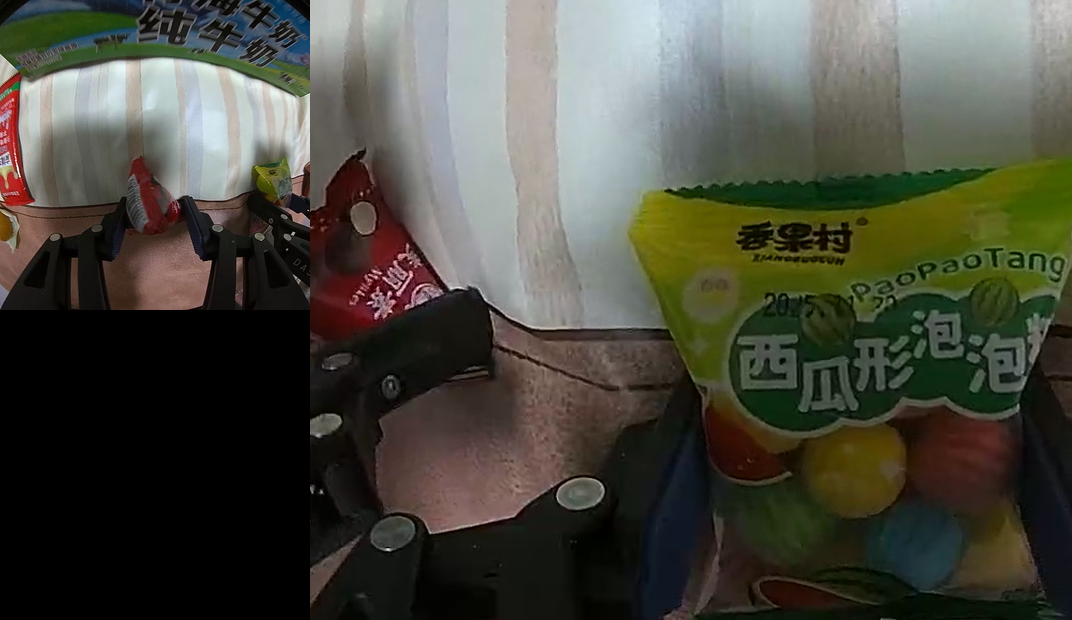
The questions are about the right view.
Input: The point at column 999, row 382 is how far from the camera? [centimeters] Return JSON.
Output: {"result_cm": 9.6}
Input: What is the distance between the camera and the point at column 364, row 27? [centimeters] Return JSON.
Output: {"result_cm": 17.8}
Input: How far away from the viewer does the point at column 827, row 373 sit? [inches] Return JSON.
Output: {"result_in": 4.1}
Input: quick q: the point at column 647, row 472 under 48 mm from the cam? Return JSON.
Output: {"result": false}
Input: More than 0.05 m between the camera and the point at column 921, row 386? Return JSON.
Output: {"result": true}
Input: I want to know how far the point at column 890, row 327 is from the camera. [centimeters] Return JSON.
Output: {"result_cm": 9.8}
